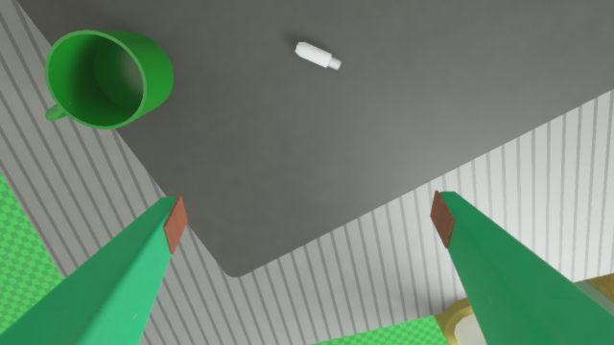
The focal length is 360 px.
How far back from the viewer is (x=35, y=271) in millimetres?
1424

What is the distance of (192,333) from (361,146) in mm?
383

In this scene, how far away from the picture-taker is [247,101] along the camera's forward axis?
0.435 metres

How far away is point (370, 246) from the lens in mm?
521

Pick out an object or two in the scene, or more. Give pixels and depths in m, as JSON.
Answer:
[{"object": "plug", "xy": [317, 56], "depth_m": 0.407}, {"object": "mug", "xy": [106, 78], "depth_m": 0.411}]

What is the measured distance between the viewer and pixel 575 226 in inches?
21.03

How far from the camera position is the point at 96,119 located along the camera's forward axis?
36.0cm

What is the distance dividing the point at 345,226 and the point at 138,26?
35.5cm

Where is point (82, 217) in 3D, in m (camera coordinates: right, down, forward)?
(-0.294, 0.059, 0.474)

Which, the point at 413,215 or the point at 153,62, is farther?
the point at 413,215

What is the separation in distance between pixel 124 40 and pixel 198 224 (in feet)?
0.817

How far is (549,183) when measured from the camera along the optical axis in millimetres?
505

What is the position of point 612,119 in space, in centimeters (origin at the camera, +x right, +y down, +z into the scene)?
(40.5, -7.1, 47.8)

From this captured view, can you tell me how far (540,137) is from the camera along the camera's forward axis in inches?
18.90

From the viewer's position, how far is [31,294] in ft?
4.787

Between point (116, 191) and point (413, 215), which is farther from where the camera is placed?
point (413, 215)

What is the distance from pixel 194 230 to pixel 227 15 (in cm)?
27.7

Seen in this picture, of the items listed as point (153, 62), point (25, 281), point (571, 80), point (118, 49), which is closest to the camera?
point (153, 62)
